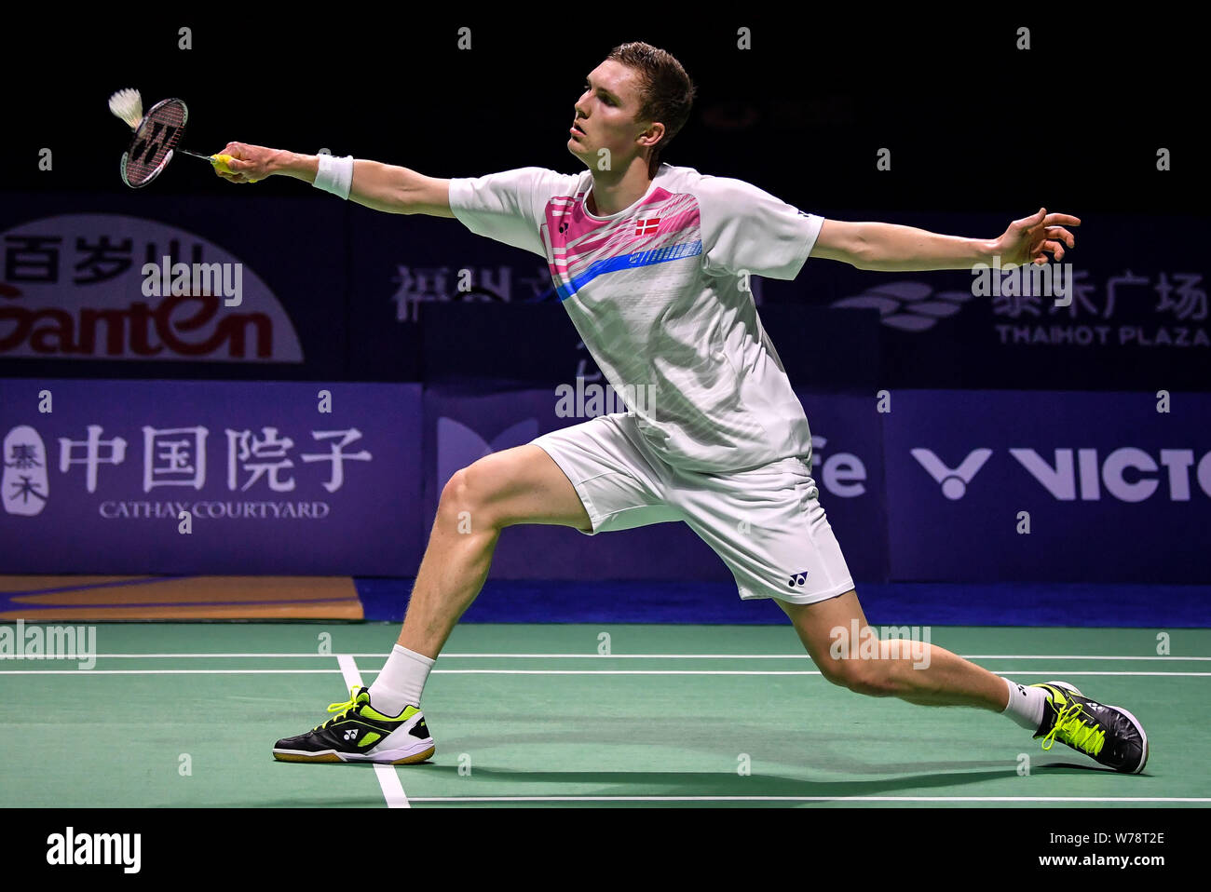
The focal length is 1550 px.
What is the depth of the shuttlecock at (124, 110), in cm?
425.4
